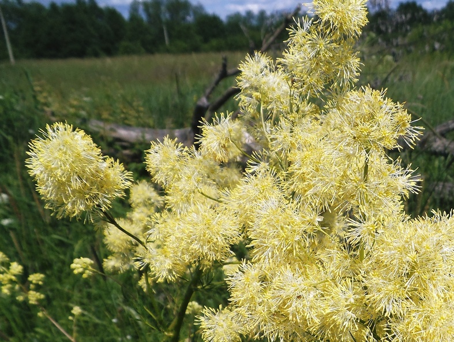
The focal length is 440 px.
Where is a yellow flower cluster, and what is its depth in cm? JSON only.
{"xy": [74, 172], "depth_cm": 20.0}
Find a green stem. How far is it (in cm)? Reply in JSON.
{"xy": [122, 229], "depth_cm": 21.0}
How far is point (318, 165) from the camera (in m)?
0.196
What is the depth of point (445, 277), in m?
0.169
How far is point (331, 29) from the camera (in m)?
0.220
